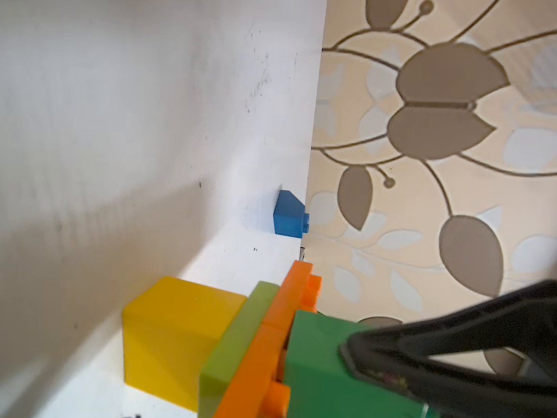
Estimate the camera's range to the green brick @ column 350, row 409. (Unit: centimeters) Leave out the unit.
Answer: 10.3
From the camera's point of view, which is nearer: the surface at column 26, row 168 or the surface at column 332, row 51?
Answer: surface at column 26, row 168
Determine whether the surface at column 520, row 218 is positioned at a distance of less than 30 cm from the camera. Yes or no?
Answer: No.
With the surface at column 256, row 223 as zero, what's the depth of the surface at column 316, row 231 in centimeters? Leave out the unit.
Answer: 39.5
Based on this photo, what's the distance between the surface at column 405, row 384 and the green brick @ column 350, row 409 in centimeters? Leave out the unit.
Answer: 1.7
How far does the camera sit from the surface at column 450, row 282 in centimeters? Leave out the unit.
Answer: 66.1
